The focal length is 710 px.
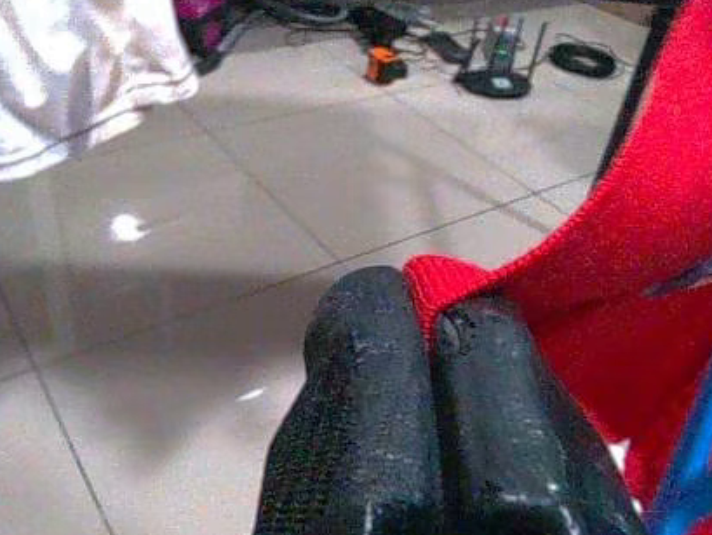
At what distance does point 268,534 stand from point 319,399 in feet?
0.044

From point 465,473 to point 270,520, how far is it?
0.69 inches

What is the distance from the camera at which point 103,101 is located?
479mm

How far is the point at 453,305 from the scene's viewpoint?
0.261ft

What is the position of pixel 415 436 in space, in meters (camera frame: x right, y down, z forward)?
(0.005, 0.015, 0.062)

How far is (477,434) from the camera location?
6.3cm

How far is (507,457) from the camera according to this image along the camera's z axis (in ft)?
0.198

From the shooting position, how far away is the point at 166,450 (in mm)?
944

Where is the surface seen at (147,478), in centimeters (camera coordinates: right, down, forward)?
(-27.3, 27.6, 91.0)

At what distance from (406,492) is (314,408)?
1.4 centimetres

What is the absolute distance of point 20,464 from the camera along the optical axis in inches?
35.32

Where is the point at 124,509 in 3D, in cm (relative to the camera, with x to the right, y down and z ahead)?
(-29.1, 30.5, 87.6)

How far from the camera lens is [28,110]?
17.55 inches

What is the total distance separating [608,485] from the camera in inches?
2.44

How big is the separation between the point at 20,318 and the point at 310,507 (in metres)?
1.151

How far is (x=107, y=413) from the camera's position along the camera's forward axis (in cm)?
97.4
